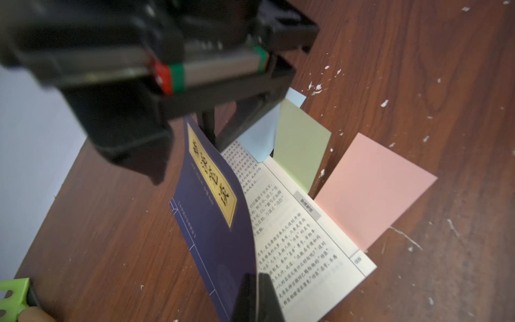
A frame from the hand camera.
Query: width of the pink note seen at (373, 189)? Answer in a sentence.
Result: I'd estimate 72 millimeters.
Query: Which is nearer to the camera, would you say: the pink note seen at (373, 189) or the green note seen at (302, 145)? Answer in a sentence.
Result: The pink note is closer to the camera.
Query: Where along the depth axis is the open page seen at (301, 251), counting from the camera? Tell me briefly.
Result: Roughly 155 millimeters from the viewpoint.
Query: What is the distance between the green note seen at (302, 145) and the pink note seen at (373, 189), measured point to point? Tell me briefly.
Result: 71 millimeters or so.
